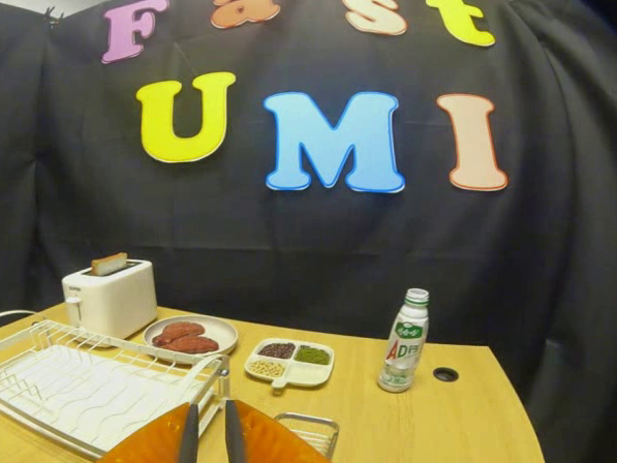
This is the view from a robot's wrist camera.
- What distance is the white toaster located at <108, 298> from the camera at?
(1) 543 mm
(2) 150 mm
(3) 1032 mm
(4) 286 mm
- 1
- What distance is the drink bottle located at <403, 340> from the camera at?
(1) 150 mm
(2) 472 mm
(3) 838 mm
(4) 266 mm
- 2
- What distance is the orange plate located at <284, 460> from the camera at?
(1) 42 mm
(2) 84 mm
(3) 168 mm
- 2
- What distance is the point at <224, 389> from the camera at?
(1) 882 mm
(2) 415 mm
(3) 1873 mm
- 2
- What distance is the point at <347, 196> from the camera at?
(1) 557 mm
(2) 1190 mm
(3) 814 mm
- 3
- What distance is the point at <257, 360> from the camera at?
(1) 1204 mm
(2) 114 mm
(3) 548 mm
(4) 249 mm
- 3
